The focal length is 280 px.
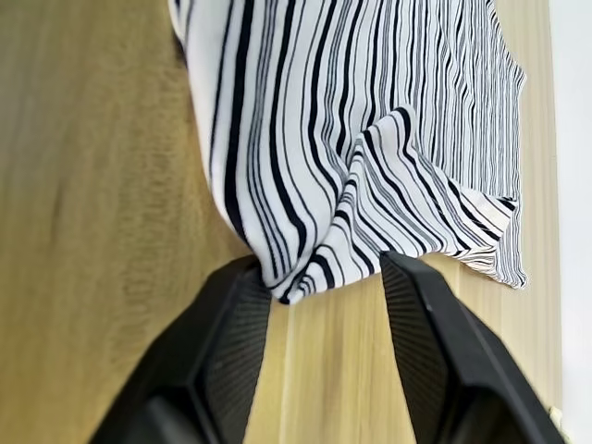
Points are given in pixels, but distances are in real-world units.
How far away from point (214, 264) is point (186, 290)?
12 millimetres

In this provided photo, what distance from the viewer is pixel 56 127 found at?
76mm

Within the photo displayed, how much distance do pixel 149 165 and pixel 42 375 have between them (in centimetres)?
6.6

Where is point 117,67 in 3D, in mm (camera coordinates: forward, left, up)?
(85, 55, 52)

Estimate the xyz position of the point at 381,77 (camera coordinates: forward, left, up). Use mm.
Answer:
(147, -44, 84)

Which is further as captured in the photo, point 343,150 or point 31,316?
point 343,150

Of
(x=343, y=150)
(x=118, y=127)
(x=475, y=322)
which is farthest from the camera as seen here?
(x=343, y=150)

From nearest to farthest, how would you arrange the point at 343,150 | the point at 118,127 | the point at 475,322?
the point at 475,322
the point at 118,127
the point at 343,150

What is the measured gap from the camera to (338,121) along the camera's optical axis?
12.8 centimetres

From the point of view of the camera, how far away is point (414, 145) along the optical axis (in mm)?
168

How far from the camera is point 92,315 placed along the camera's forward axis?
0.082m

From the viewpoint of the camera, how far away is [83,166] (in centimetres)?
7.9

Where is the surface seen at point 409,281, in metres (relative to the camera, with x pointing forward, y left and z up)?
(0.071, -0.028, -0.011)

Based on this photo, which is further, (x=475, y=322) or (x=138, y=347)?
(x=138, y=347)

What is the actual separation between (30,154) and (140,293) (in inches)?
1.83

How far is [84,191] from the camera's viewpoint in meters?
0.079

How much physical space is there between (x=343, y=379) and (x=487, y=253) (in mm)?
182

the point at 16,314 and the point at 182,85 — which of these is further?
the point at 182,85

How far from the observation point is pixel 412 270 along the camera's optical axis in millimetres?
74

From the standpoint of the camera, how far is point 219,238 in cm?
9.5

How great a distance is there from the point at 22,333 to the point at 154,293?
0.107 feet

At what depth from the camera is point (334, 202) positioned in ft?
0.399

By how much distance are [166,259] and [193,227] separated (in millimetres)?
13
